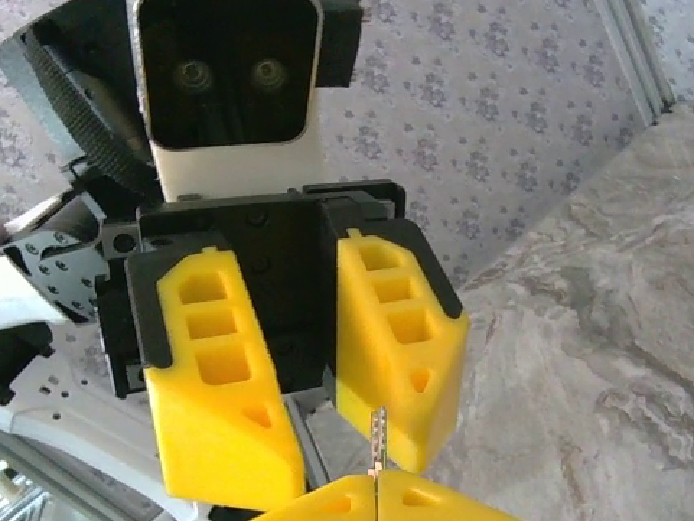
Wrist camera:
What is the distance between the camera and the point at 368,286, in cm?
14.0 centimeters
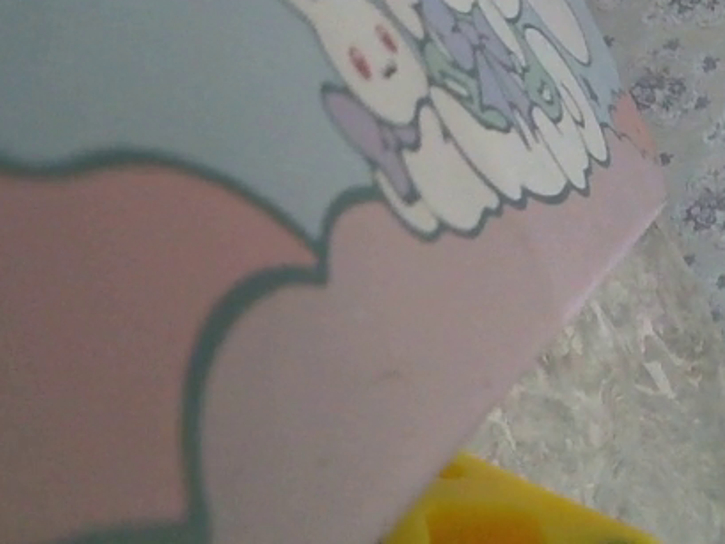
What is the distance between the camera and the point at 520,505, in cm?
7.4 centimeters
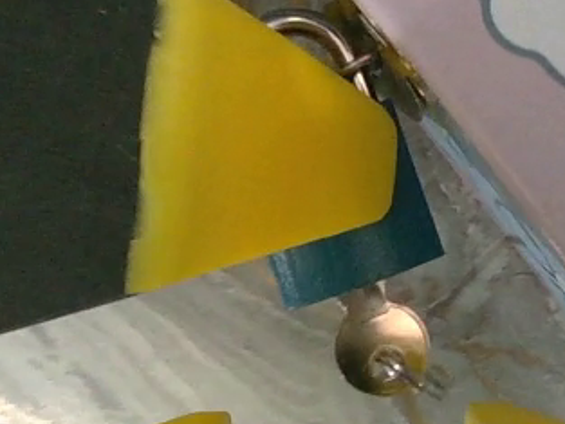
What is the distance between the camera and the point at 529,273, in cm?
14.0 centimeters
